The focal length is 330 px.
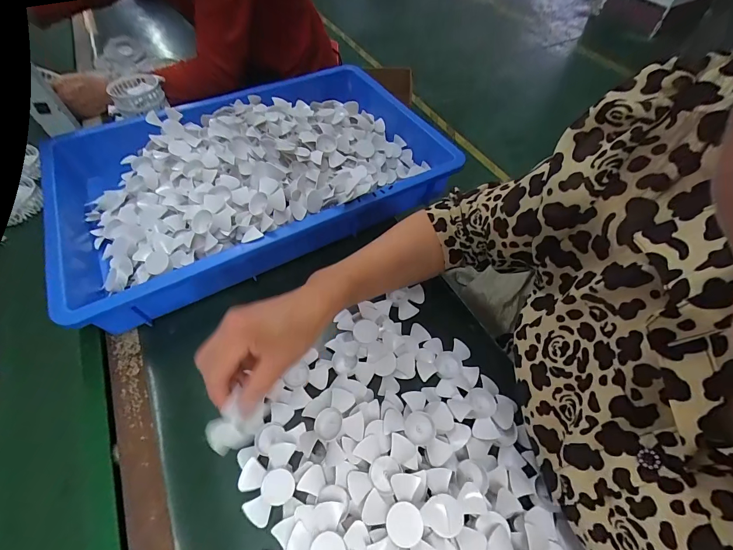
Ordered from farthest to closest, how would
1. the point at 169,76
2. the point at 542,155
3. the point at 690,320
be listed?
the point at 542,155, the point at 169,76, the point at 690,320

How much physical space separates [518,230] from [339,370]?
24.7 centimetres

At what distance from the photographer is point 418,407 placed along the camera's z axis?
0.350m

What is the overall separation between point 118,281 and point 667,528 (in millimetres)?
564

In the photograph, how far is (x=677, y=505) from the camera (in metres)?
0.200

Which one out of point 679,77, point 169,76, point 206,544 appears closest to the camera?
point 679,77

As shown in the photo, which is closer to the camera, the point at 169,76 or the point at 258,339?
the point at 258,339

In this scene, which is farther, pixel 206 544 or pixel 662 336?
pixel 206 544

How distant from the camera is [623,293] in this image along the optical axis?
22.5cm

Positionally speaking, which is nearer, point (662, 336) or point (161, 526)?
point (662, 336)

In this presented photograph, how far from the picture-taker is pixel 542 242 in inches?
11.14

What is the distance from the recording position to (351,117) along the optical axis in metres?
0.563

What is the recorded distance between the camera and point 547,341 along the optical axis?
279mm

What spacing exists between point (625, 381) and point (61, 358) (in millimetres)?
593

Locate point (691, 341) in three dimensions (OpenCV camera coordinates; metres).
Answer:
(0.175, 0.036, 0.178)

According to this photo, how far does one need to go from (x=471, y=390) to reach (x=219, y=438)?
26.3 cm

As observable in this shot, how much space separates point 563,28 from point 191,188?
2723 mm

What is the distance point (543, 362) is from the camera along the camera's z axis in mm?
278

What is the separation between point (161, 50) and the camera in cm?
92.8

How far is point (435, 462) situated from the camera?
12.98 inches

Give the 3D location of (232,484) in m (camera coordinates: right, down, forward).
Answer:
(-0.136, 0.213, 0.336)

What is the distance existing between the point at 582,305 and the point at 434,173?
0.304 meters

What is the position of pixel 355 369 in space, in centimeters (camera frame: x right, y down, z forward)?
(-1.3, 11.3, 39.3)
